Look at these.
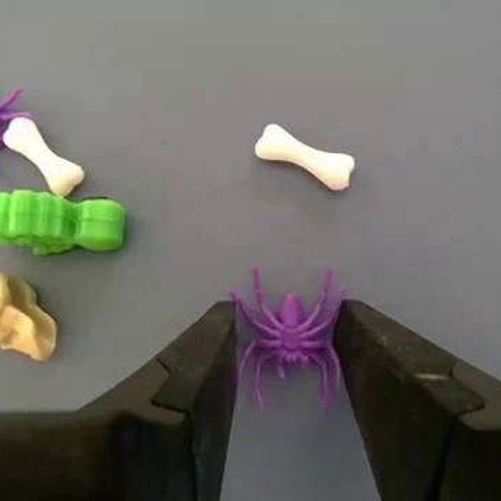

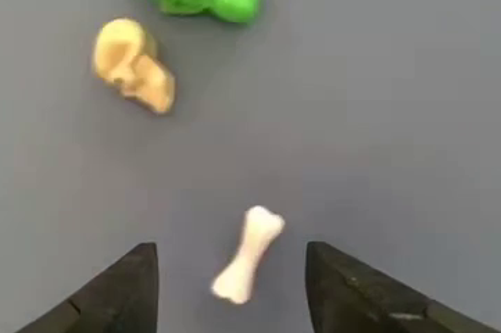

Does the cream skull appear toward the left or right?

left

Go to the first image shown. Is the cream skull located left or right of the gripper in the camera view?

left

